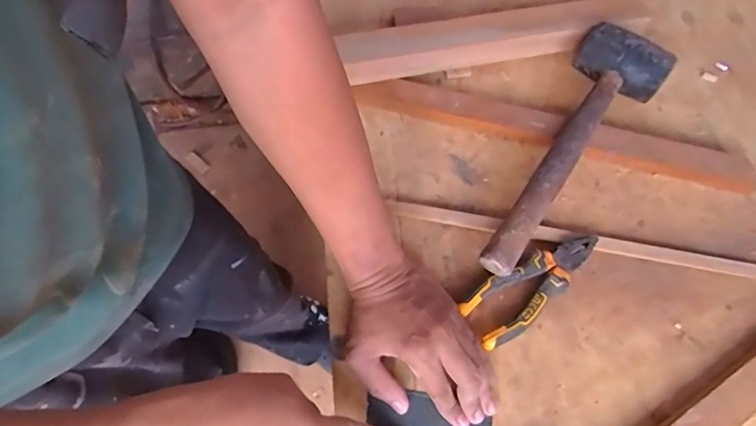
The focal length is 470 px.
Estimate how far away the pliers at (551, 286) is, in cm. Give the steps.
Opposite edges: (481, 341), (598, 238)
Actual size parallel to the image plane ≈ 15.2 cm
Size in the image = sqrt((598 - 481)^2 + (341 - 238)^2) = 156 px
Depth = focal length * actual size / size in the image = 470 * 15.2 / 156 = 45.8 cm
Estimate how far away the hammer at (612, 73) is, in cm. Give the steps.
Opposite edges: (642, 36), (481, 265)
Actual size parallel to the image plane ≈ 29.7 cm
Size in the image = sqrt((642 - 481)^2 + (265 - 36)^2) = 280 px
Depth = focal length * actual size / size in the image = 470 * 29.7 / 280 = 49.9 cm
